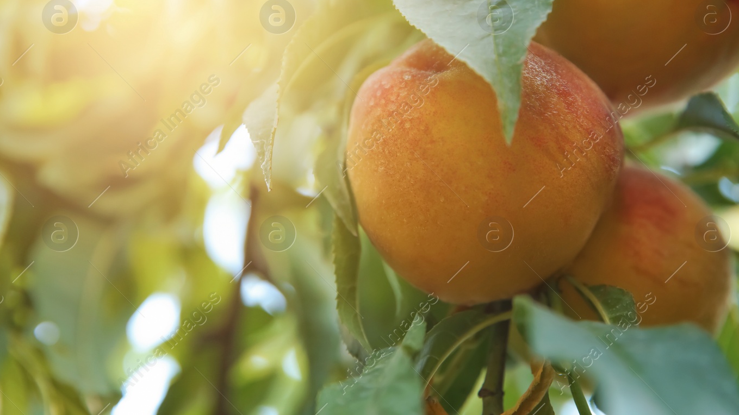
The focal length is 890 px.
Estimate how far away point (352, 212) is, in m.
0.258
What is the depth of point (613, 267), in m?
0.272
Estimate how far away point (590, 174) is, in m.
0.241
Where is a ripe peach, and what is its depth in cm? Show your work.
Location: (477, 176)
Edges: (347, 168), (615, 176)
Apparent span = √((615 − 347)² + (176 − 168)²) = 268 px
Physical span ≈ 7.2 cm
Depth = focal length × physical span ÷ apparent span = 890 × 7.2 ÷ 268 = 23.9 cm
